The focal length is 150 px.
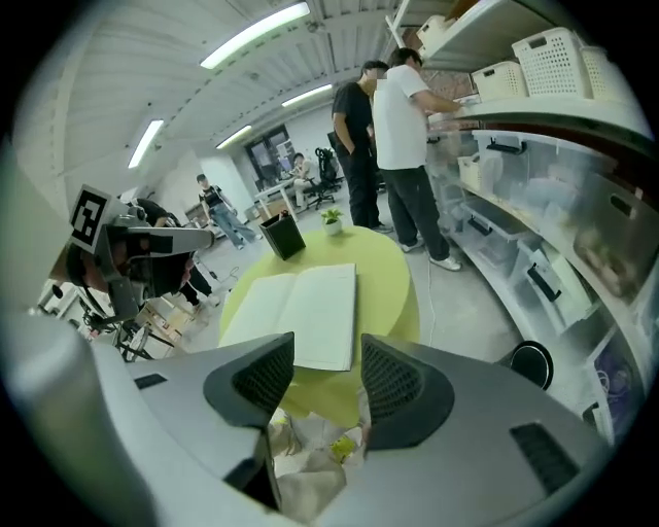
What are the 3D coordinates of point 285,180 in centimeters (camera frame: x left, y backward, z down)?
(94.5, -306.8, -171.2)

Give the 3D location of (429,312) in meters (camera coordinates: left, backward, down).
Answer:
(-0.602, -0.818, 0.314)

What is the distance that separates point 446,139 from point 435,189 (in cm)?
42.3

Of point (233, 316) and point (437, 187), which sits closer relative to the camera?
point (233, 316)

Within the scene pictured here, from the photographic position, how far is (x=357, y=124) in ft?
3.287

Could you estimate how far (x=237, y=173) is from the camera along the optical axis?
4.345 metres

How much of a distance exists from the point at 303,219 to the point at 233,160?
12.709 feet

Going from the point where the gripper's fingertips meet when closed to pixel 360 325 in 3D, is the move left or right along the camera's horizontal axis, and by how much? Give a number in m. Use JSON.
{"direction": "right", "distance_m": 0.057}

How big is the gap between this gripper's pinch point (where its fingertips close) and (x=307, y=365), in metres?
0.138

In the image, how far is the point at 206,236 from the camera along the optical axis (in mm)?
164

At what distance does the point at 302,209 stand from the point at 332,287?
349.1 centimetres

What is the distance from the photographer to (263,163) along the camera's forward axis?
473.7 cm

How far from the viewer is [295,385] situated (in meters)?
0.192

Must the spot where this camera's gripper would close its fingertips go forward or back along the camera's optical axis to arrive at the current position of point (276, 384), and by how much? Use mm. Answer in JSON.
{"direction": "back", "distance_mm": 34}

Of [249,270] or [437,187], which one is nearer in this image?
[249,270]

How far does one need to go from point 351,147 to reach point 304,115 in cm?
470.6

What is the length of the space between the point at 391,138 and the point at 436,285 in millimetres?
964

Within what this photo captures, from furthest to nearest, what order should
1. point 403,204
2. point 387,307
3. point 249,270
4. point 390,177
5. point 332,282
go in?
point 403,204 → point 390,177 → point 249,270 → point 332,282 → point 387,307

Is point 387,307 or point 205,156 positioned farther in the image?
point 205,156

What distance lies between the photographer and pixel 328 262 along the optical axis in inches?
15.77

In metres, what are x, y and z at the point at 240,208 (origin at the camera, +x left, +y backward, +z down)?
(2.850, -4.444, -1.656)

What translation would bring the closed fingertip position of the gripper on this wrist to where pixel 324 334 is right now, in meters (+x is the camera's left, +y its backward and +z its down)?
(0.001, -0.128, 0.065)

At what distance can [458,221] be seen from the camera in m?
0.957

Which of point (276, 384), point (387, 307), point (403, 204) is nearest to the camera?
point (276, 384)

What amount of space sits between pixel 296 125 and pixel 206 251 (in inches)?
188.60

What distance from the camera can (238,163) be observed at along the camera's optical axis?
4.384 meters

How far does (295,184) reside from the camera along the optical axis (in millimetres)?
3019
